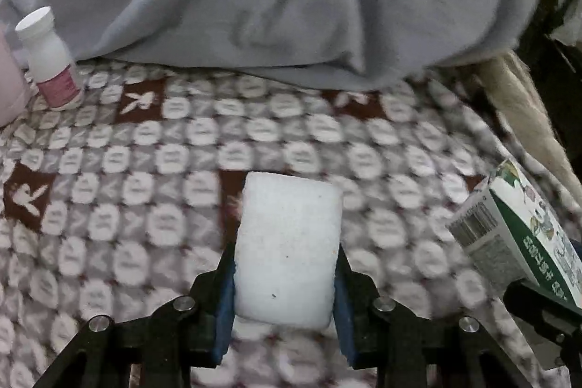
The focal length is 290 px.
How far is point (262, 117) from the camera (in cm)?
23.2
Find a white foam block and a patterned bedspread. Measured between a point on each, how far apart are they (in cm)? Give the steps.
White foam block: at (291, 221), depth ≈ 10.3 cm
Patterned bedspread: at (49, 221), depth ≈ 16.6 cm
Offset across the image ≈ 18.3 cm
Depth offset = 16.6 − 10.3 = 6.3 cm
Straight-line distance = √(offset across the image² + depth offset²) = √(18.3² + 6.3²) = 19.4 cm
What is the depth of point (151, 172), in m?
0.199
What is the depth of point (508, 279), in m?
0.098
